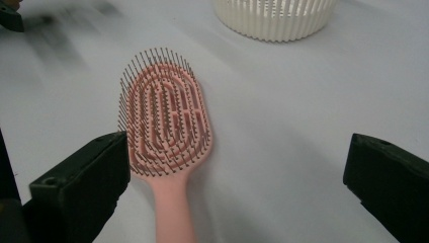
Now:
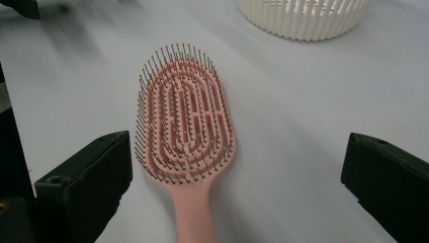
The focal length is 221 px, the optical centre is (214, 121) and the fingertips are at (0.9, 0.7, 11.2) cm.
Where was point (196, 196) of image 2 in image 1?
[174, 186]
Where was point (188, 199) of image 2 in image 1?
[167, 190]
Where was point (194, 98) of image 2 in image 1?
[173, 98]
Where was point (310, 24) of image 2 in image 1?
[280, 26]
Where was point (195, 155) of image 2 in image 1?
[174, 150]
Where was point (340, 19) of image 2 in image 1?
[307, 20]
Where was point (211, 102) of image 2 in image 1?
[190, 101]
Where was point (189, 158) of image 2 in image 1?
[168, 153]
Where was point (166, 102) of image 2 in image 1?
[147, 103]
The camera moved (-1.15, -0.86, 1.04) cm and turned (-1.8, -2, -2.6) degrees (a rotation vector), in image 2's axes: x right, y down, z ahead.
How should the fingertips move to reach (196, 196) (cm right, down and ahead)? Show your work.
Match in image 1: (174, 186)
Lens distortion: small
With the camera's turn undone = (174, 186) rotated by (1.8, 2, 2.6) degrees = (180, 176)
Disparity in y = 176 - 196 = -20 px
Pixels from centre = 176 - 121 = 55 px
Depth = (focal length * move down - pixels from centre * move ahead) / disparity = (221 * (-0.86) - 55 * 1.04) / (-20) = (-190.06 - 57.2) / (-20) = -247.26 / (-20) = 12.4 cm
Right of the camera = (x - centre x) * depth / focal length = (196 - 214) * 12.4 / 221 = -1.0 cm
Down from the camera = (y - centre y) * depth / focal length = (196 - 121) * 12.4 / 221 = 4.2 cm
From the fingertips = (right, down, depth) - fingertips = (-1.0, 4.2, 12.4) - (0.9, 0.7, 11.2) = (-1.9, 3.5, 1.2) cm
If I closed now, would that point be between the fingertips? no
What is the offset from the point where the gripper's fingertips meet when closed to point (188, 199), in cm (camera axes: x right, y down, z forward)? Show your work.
Match in image 1: (167, 190)
Lens distortion: small
With the camera's turn undone = (167, 190) rotated by (1.8, 2, 2.6) degrees = (173, 180)
Disparity in y = 180 - 199 = -19 px
Pixels from centre = 180 - 121 = 59 px
Depth = (focal length * move down - pixels from centre * move ahead) / disparity = (221 * (-0.86) - 59 * 1.04) / (-19) = (-190.06 - 61.36) / (-19) = -251.42 / (-19) = 13.2 cm
Right of the camera = (x - centre x) * depth / focal length = (188 - 214) * 13.2 / 221 = -1.6 cm
Down from the camera = (y - centre y) * depth / focal length = (199 - 121) * 13.2 / 221 = 4.7 cm
From the fingertips = (right, down, depth) - fingertips = (-1.6, 4.7, 13.2) - (0.9, 0.7, 11.2) = (-2.5, 4.0, 2.0) cm
If I closed now, would that point be between the fingertips? no
